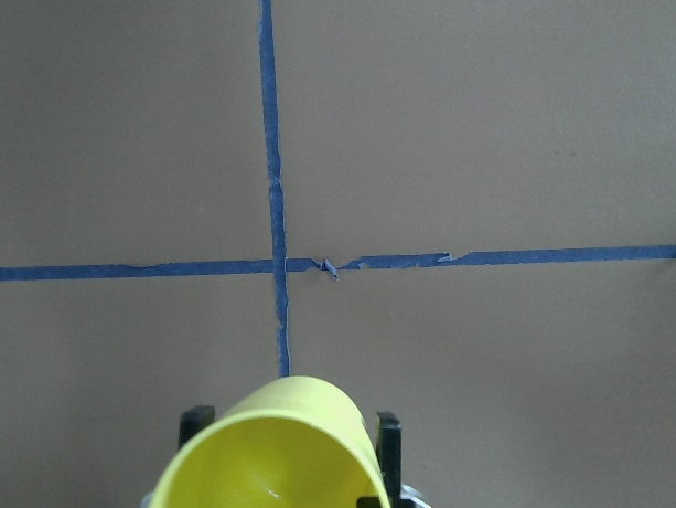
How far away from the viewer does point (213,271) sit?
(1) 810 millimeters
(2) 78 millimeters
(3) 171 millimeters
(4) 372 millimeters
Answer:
4
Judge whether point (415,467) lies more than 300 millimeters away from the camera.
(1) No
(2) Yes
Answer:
2
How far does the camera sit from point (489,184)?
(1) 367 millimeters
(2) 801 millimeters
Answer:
1
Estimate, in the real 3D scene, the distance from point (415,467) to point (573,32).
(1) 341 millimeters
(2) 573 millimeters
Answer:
1
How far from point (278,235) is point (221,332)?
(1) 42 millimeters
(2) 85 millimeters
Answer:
2
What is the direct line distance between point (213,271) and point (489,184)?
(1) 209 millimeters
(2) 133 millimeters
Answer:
1
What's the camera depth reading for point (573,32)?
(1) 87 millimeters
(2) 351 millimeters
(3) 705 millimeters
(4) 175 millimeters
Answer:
2
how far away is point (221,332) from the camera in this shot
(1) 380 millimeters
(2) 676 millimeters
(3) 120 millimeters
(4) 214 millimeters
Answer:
1
